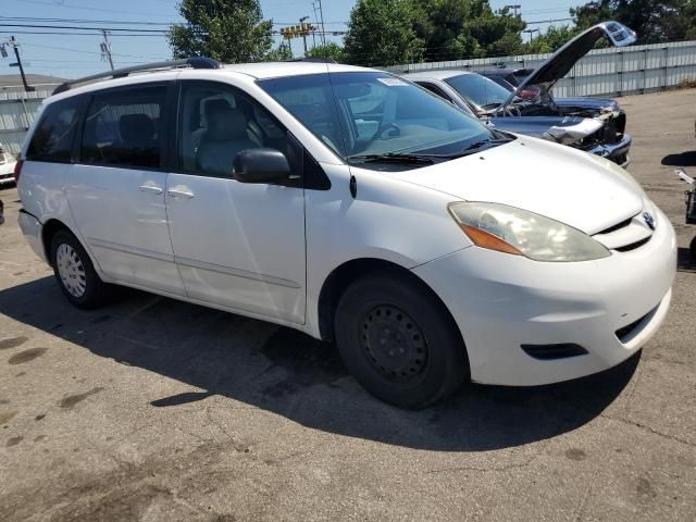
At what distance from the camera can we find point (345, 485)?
2574 millimetres

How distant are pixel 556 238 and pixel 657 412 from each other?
102cm

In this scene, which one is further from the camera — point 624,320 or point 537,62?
point 537,62

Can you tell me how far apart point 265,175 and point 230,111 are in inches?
29.0

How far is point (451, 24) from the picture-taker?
43562mm

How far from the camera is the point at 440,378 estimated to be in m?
2.85

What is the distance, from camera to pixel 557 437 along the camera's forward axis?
2.73 meters

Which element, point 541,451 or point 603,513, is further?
point 541,451

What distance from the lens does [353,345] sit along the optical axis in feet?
10.3

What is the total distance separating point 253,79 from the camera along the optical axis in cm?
350

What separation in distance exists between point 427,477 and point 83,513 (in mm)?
1529

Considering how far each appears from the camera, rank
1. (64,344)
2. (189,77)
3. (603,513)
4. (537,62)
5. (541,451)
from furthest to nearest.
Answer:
(537,62) → (64,344) → (189,77) → (541,451) → (603,513)

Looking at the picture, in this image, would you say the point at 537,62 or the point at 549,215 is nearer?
the point at 549,215

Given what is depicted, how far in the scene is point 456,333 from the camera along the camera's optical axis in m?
2.75

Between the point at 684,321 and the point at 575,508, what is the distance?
197 cm

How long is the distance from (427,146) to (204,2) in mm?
23886

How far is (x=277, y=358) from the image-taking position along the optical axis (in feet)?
12.6

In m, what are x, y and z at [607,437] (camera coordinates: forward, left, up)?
(2.68, -1.19, -0.81)

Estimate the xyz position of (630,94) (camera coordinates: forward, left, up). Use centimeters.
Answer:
(2608, -1261, 746)

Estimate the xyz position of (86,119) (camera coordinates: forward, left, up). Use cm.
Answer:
(455, 204, 111)

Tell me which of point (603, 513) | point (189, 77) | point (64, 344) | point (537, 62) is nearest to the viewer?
point (603, 513)

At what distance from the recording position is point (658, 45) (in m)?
26.2

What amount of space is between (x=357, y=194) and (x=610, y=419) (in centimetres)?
165
